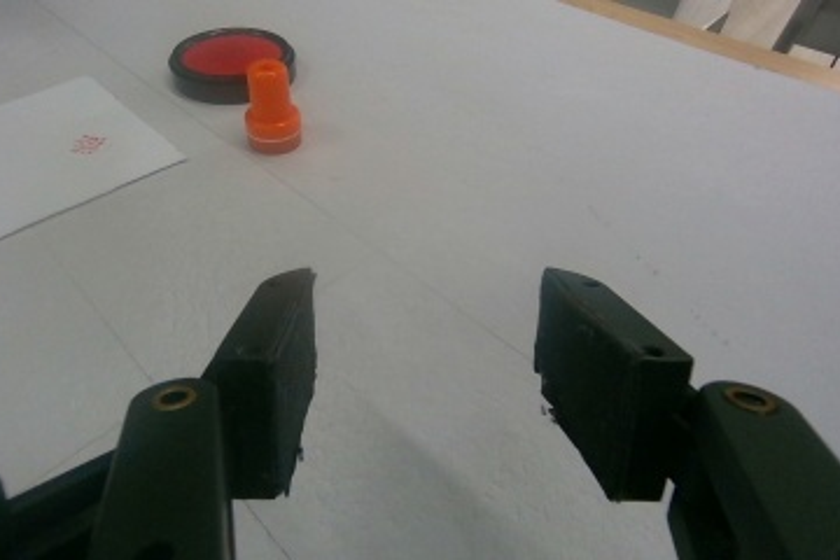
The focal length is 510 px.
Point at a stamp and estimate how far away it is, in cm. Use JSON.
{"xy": [271, 108], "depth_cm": 22.7}
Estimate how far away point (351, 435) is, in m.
0.148
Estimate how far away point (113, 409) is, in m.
0.150
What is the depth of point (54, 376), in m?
0.157
